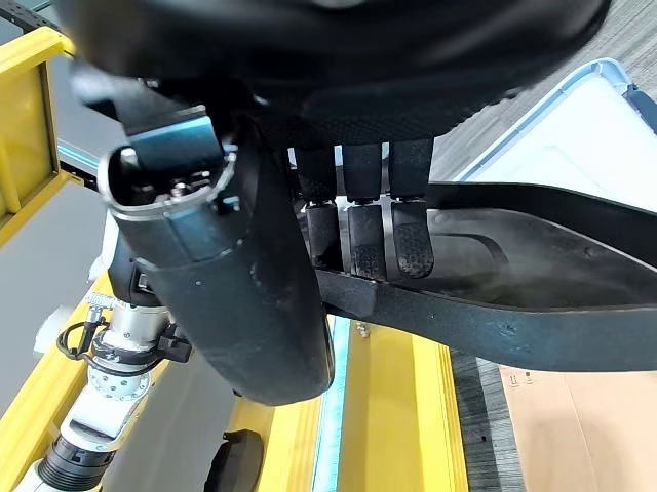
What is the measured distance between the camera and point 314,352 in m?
0.081

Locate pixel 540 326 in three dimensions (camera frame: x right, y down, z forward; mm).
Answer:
(59, 20, 86)

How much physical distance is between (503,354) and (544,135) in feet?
1.499

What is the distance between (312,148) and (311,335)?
0.158ft

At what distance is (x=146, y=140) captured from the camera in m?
0.051

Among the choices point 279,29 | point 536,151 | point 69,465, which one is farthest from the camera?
point 536,151

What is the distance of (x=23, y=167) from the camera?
2.006 feet

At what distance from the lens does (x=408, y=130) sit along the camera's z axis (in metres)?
0.073

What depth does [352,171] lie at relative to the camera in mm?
121

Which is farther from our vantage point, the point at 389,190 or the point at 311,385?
the point at 389,190

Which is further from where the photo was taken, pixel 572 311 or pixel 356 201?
pixel 356 201

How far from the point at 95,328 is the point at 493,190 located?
1.161 ft

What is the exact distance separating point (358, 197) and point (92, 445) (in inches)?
13.86

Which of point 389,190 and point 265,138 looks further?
point 389,190

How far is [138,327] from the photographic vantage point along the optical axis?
0.281m

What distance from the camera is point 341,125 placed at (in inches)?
2.67

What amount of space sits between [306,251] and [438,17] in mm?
51

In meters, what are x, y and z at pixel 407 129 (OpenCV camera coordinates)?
(0.018, -0.029, 0.072)

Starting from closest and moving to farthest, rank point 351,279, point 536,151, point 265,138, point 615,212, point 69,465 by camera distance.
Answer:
1. point 265,138
2. point 351,279
3. point 615,212
4. point 69,465
5. point 536,151

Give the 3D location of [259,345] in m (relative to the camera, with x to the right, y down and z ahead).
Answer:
(-0.016, 0.021, 0.071)

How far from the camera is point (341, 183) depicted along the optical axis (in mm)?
151

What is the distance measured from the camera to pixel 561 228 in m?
0.164

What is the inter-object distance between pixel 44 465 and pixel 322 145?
0.415 meters
